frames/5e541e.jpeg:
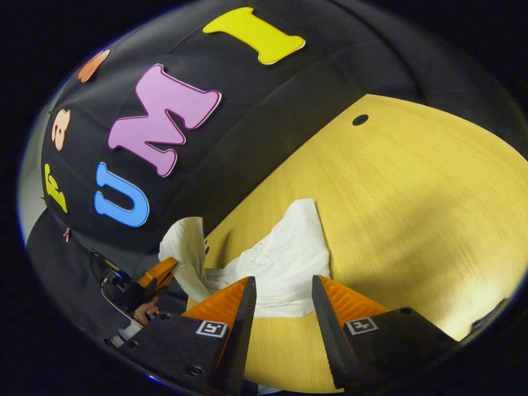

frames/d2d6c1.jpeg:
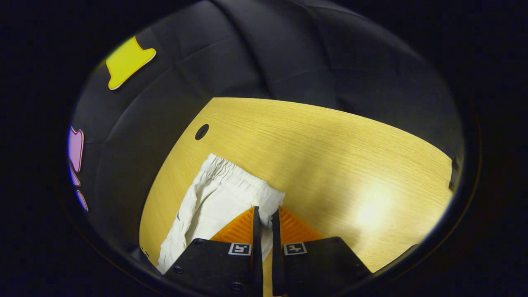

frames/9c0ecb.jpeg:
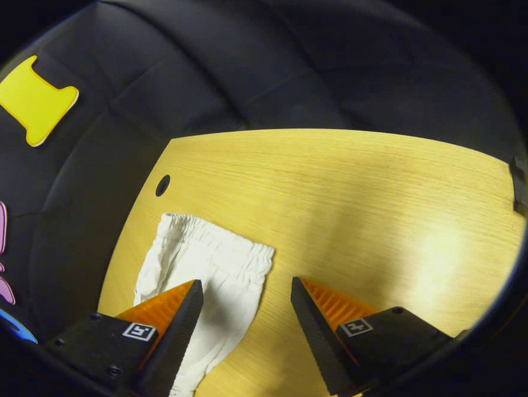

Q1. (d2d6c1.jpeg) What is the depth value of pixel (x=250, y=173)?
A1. 19.0 centimetres

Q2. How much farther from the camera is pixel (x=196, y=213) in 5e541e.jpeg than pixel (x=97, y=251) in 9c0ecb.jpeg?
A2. 35.5 centimetres

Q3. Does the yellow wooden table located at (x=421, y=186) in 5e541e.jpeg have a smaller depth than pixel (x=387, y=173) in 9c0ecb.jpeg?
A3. no

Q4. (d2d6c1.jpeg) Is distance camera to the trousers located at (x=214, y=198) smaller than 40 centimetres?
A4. yes

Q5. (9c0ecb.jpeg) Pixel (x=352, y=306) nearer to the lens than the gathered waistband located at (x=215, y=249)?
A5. yes

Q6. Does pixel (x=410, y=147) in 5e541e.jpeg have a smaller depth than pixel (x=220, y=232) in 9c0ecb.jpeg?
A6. no

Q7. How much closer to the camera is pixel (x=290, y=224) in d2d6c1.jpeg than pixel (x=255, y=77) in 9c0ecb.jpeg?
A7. 29.3 centimetres

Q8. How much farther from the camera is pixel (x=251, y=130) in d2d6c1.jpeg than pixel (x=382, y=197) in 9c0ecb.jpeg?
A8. 10.1 centimetres

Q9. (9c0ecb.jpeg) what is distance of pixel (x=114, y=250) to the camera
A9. 38.0 centimetres

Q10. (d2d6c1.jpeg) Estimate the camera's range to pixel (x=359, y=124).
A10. 16.3 centimetres

